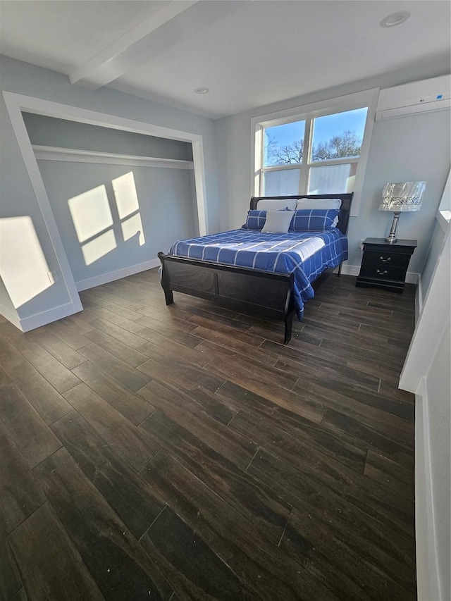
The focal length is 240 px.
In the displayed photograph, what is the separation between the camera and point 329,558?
883mm

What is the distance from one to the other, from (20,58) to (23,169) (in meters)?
0.93

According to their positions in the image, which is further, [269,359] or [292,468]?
[269,359]

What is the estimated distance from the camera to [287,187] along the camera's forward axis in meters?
4.01

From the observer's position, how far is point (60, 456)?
1.28 m

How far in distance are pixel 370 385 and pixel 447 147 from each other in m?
3.00

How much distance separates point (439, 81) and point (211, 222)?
3435 mm

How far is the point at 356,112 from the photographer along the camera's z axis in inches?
124

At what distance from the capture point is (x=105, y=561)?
2.97ft

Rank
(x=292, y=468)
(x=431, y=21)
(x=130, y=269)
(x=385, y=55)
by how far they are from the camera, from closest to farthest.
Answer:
(x=292, y=468)
(x=431, y=21)
(x=385, y=55)
(x=130, y=269)

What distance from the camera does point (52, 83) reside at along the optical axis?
239cm

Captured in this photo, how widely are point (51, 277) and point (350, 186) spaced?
4094mm

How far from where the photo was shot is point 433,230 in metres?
2.97

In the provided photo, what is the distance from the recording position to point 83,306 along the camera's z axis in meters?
3.08

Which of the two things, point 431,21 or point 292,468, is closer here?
point 292,468

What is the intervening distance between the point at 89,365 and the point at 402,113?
4.31m

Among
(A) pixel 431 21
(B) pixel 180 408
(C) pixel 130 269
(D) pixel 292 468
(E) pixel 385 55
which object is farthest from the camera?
(C) pixel 130 269

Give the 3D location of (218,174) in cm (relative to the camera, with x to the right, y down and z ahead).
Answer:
(-14, -240, 453)

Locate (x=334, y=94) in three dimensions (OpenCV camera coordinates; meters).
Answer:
(1.44, -2.73, 3.15)

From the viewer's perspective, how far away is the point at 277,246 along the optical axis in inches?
96.2

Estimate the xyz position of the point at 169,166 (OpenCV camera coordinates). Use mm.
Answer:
(-1059, -2531, 4500)

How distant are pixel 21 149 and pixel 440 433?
3684 mm

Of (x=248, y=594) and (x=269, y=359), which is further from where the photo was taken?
(x=269, y=359)
